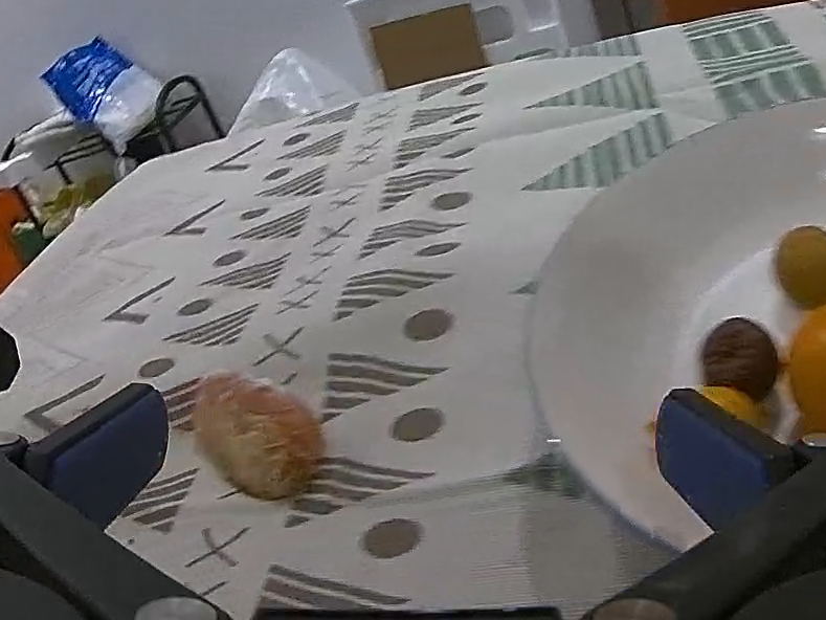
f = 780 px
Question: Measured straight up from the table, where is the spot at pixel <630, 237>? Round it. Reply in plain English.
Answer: Its height is 3 centimeters.

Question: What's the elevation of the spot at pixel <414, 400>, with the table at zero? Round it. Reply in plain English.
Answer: Its height is 0 centimeters.

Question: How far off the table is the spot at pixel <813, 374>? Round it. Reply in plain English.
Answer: Its height is 3 centimeters.

